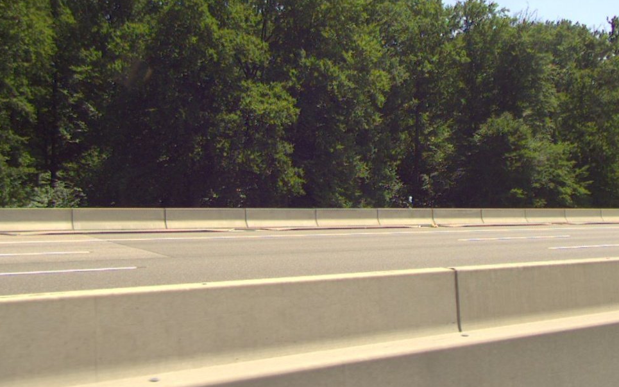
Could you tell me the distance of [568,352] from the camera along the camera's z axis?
10.7 feet

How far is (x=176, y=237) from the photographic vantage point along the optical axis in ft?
65.9

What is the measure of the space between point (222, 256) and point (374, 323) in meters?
9.72

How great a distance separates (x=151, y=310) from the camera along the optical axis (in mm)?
3845

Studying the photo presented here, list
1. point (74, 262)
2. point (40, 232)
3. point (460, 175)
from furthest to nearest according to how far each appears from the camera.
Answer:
point (460, 175), point (40, 232), point (74, 262)

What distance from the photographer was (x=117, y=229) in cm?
2229

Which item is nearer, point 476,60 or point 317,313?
point 317,313

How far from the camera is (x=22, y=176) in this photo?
135 ft

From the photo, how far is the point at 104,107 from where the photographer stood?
45.7m

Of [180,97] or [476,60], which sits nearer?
[180,97]

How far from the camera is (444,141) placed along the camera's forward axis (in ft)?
238

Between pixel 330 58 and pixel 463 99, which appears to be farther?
pixel 463 99

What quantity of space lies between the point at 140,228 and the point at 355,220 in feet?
34.5

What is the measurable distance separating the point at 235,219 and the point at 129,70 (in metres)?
20.2

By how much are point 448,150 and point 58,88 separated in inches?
1704

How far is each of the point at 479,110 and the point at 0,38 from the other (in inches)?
2010

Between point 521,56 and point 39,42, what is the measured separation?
5026cm

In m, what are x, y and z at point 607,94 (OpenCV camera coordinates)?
(32.58, -10.49, 71.45)

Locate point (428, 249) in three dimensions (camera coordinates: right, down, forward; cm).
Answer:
(318, 146, 1727)

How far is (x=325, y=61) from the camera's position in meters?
47.6

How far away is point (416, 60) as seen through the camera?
71.5 m

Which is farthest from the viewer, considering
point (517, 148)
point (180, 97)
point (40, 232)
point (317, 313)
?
point (517, 148)

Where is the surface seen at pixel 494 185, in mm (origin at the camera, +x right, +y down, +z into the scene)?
(18471, -816, 64686)
